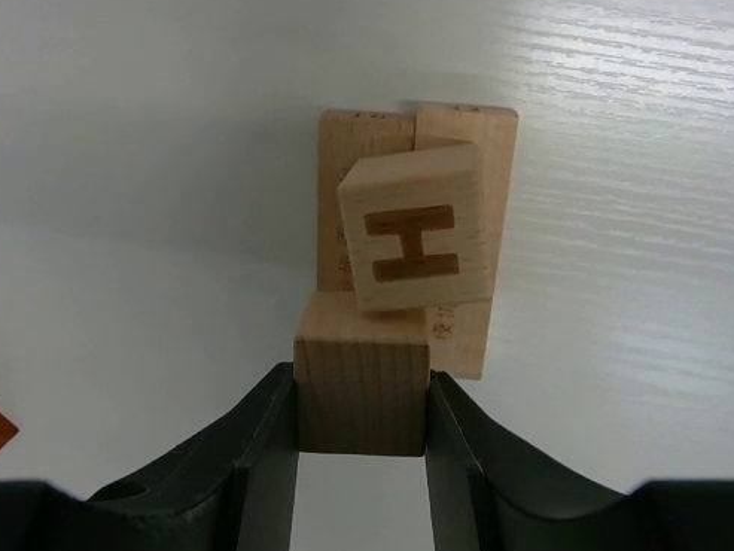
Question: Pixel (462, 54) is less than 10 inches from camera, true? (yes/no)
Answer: Yes

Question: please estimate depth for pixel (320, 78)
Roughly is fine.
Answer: 6 inches

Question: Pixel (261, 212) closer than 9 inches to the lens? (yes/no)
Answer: Yes

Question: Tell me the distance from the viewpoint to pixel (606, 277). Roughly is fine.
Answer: 6 inches

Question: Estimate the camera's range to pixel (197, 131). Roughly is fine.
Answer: 6 inches

